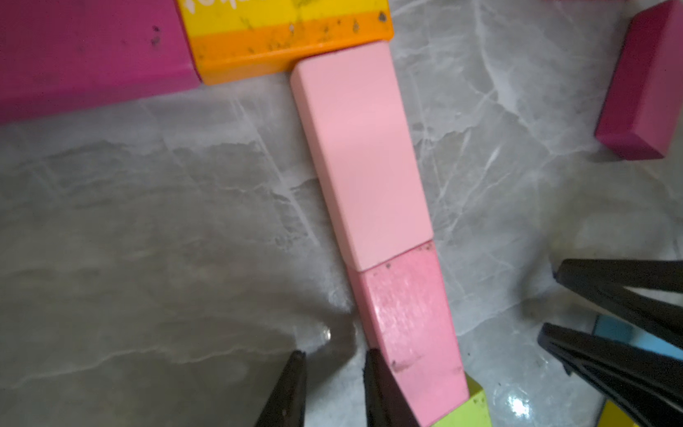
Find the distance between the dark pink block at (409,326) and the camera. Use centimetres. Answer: ~9.4cm
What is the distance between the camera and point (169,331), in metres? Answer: ~0.084m
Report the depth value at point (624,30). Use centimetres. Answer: ~13.7cm
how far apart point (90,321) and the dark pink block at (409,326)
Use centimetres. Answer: ~9.5cm
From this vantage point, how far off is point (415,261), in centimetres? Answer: ~9.2cm
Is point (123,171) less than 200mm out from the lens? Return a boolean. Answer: true
